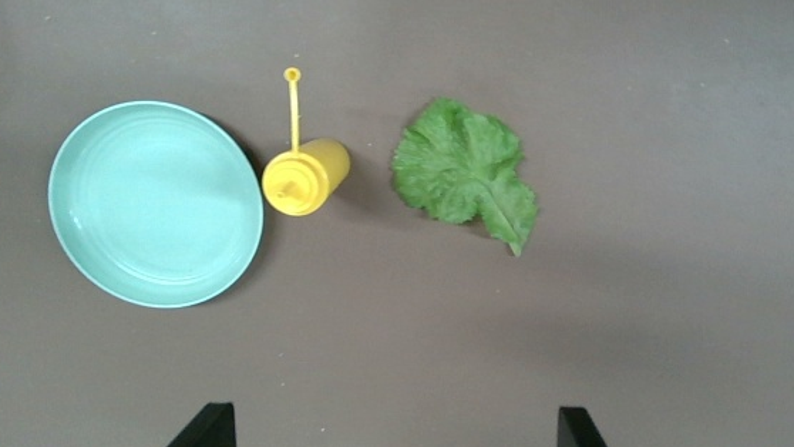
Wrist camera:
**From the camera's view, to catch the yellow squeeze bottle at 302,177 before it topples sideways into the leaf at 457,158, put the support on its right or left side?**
Right.

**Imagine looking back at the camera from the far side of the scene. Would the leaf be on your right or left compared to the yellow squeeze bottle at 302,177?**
Left.

